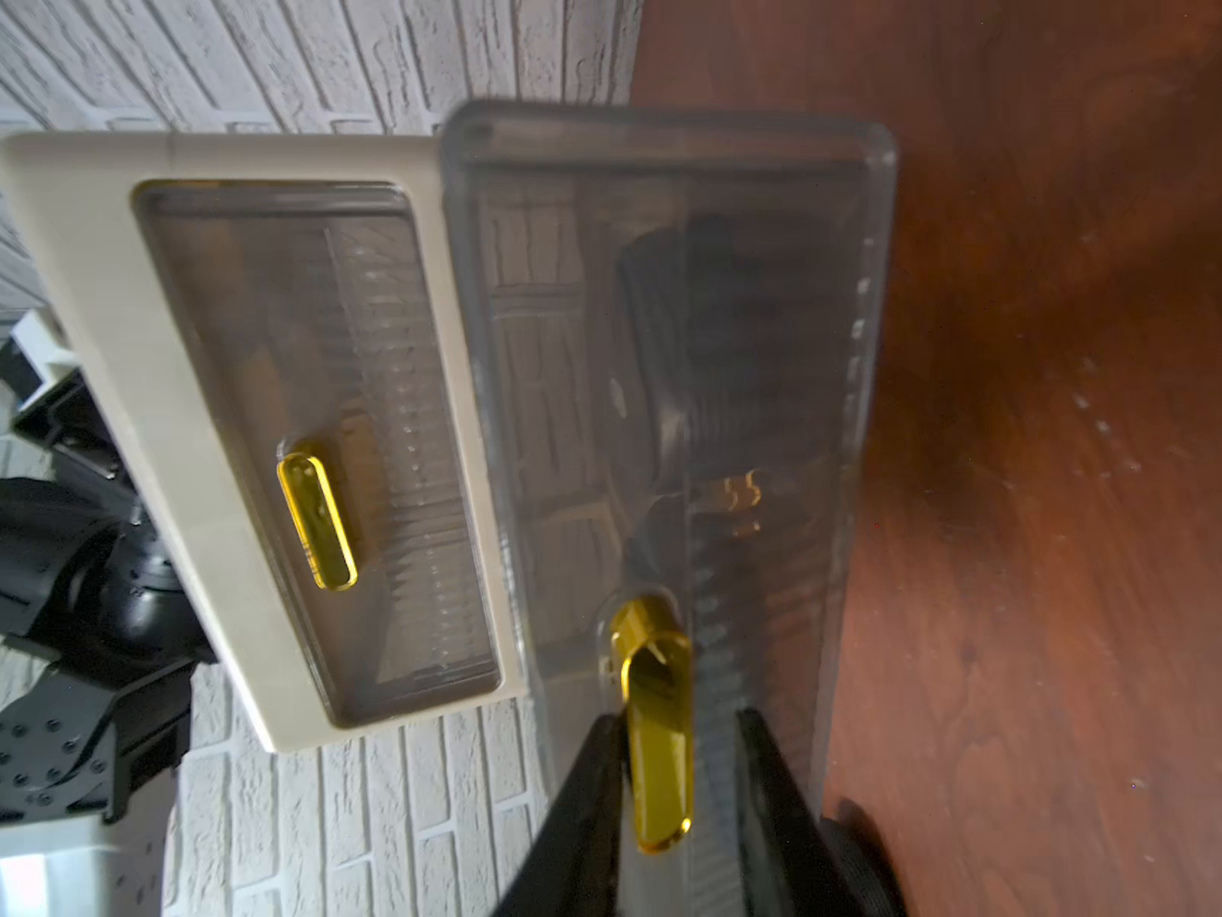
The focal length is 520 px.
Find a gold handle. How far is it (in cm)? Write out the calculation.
Pixel: (670, 797)
Edges: (626, 727), (691, 718)
Size in pixels = sqrt((691 - 626)^2 + (727 - 718)^2) = 66 px
True size: about 1.2 cm
Depth = focal length * true size / size in pixels = 520 * 1.2 / 66 = 9.5 cm
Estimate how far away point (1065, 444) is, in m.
0.14
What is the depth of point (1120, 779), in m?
0.13
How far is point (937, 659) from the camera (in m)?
0.19
